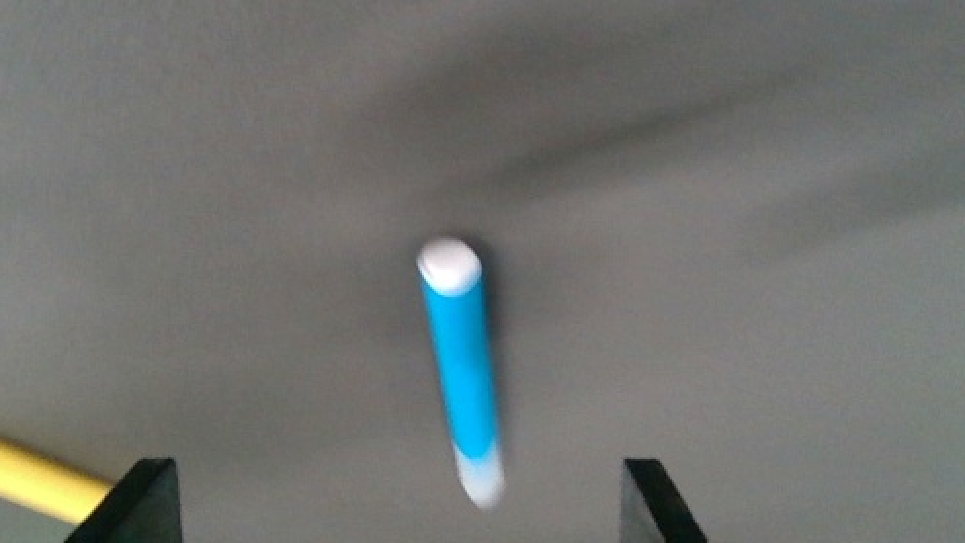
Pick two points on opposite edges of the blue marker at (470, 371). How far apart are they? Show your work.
Real span ≈ 1.5 cm
Endpoints: (441, 377), (491, 367)
Span in pixels = √((491 − 441)² + (377 − 367)²) = 51 px
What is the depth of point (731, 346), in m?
0.23
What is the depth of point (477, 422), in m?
0.24
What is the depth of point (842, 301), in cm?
21.5
